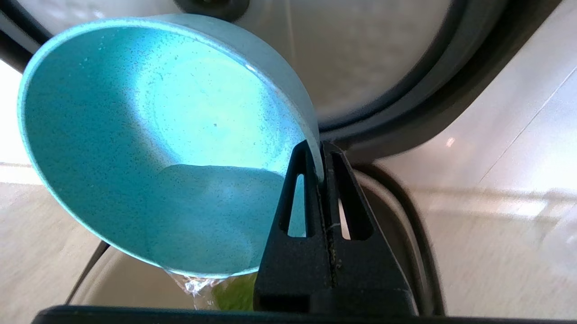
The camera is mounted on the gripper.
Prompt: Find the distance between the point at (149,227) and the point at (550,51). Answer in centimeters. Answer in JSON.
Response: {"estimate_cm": 32.7}

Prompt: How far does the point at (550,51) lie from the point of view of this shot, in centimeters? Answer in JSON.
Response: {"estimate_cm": 23.4}

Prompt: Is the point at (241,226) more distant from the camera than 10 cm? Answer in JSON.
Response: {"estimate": true}

